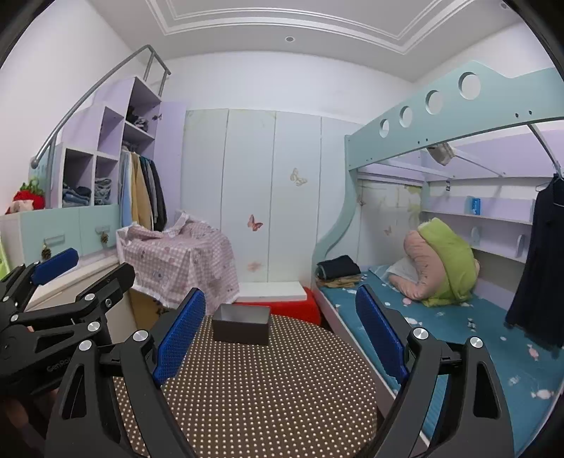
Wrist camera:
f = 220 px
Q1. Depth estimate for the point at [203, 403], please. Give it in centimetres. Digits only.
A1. 29.1

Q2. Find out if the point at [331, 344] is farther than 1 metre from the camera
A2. no

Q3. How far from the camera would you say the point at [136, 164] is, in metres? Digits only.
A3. 1.165

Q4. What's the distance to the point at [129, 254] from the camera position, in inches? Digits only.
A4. 38.4

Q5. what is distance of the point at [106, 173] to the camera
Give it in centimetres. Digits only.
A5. 102.1

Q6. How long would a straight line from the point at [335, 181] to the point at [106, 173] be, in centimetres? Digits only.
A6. 175.1

